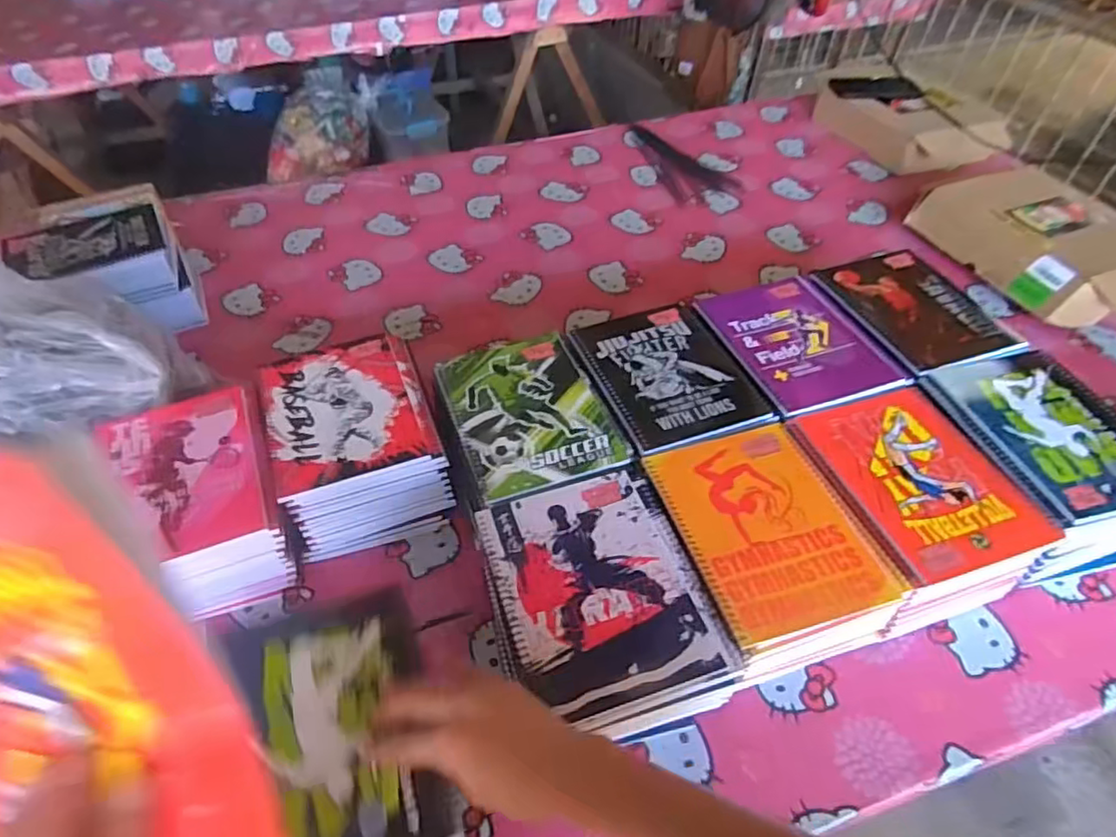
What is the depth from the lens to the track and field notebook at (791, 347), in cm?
73.8
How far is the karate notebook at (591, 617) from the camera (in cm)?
53.3
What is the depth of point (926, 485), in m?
0.604
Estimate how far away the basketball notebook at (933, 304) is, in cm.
76.1
